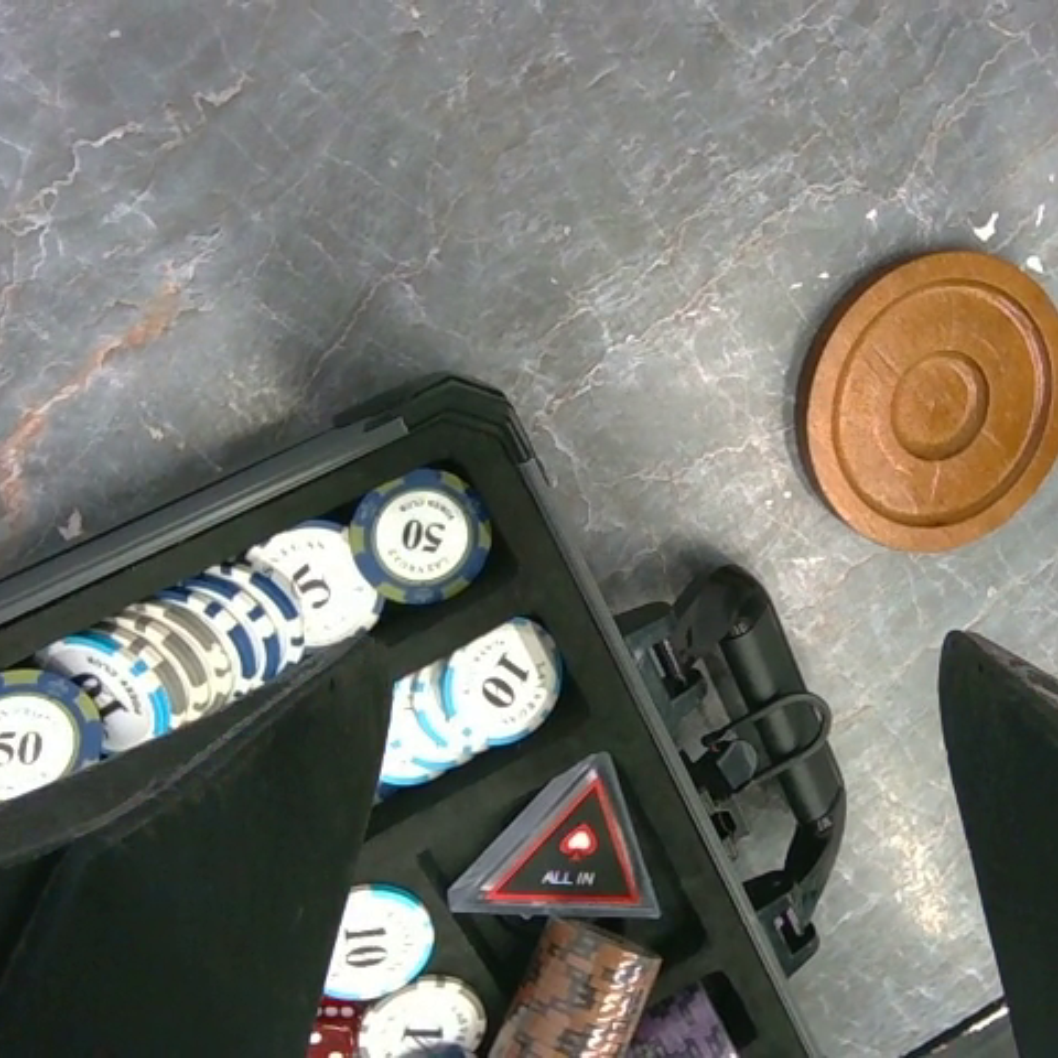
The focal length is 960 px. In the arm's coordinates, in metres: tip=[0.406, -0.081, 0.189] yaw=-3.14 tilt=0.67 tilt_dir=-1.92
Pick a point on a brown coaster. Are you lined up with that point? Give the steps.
Brown coaster: pixel (940, 373)
Going straight down, the gripper lands at: (543, 485)
Error right in the picture ~ 0.151 m
Error up in the picture ~ 0.022 m
Picture right, in the arm's axes = (cos(yaw), sin(yaw)) = (cos(-3.14), sin(-3.14)) = (-1.000, -0.002)
Picture up, in the arm's axes = (-sin(yaw), cos(yaw)) = (0.002, -1.000)
Move = error right * picture right + error up * picture up = 0.151 * (-1.000, -0.002) + 0.022 * (0.002, -1.000) = (-0.151, -0.022) m
Target = tip + move = (0.406, -0.081) + (-0.151, -0.022) = (0.255, -0.103) m
Length of the move = sqrt((-0.151)**2 + (-0.022)**2) = 0.153 m
Lined up (within 0.02 m)? 0.153 >= 0.02, so no
